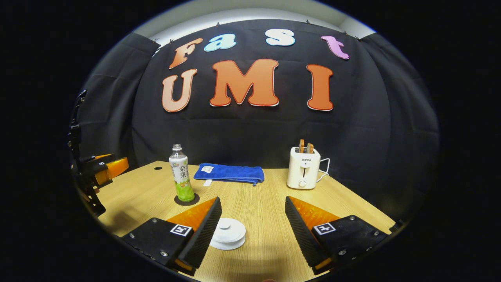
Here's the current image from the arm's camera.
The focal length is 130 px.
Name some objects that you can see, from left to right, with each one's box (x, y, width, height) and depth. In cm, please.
1. orange letter: [162, 69, 35, 43], 64.4 cm
2. plastic drink bottle: [169, 144, 26, 58], 30.2 cm
3. blue towel: [193, 163, 71, 23], 56.2 cm
4. orange letter: [210, 59, 69, 47], 58.9 cm
5. white toaster: [287, 147, 34, 43], 43.9 cm
6. orange letter: [307, 65, 26, 46], 58.6 cm

